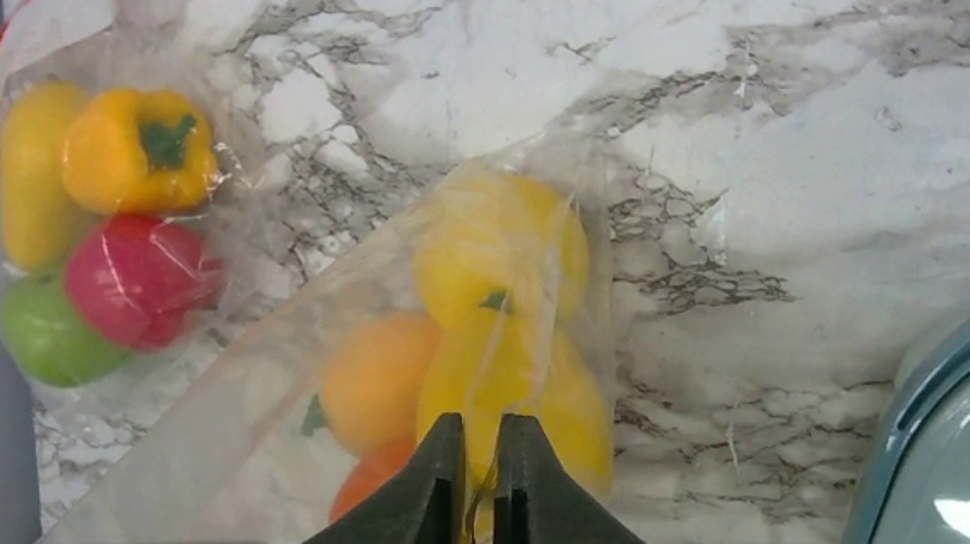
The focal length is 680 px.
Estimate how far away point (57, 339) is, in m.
0.403
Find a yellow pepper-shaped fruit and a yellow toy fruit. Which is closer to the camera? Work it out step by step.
Yellow pepper-shaped fruit: at (136, 153), depth: about 37.0 cm
Yellow toy fruit: at (502, 233), depth: about 28.2 cm
Compare the depths: 28.2 < 37.0
Closer to the camera: yellow toy fruit
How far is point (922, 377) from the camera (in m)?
0.141
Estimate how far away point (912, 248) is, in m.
0.282
